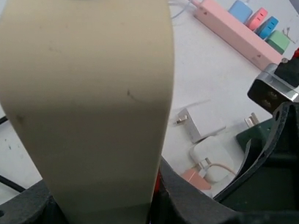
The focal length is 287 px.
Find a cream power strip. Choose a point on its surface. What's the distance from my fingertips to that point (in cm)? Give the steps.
Where the fingertips would meet: at (117, 153), depth ≈ 14.8 cm
Cream power strip: at (88, 111), depth ≈ 5.3 cm
Ahead = object depth − fingertip depth = 5.3 − 14.8 = -9.5 cm
Right of the fingertips ≈ 0.0 cm
Down from the fingertips ≈ -2.3 cm
Total distance = √(ahead² + right² + down²) = √((-9.5)² + 0.0² + (-2.3)²) = 9.8 cm
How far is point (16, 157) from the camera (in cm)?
36.3
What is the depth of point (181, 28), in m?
0.56
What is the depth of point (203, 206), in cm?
7.9
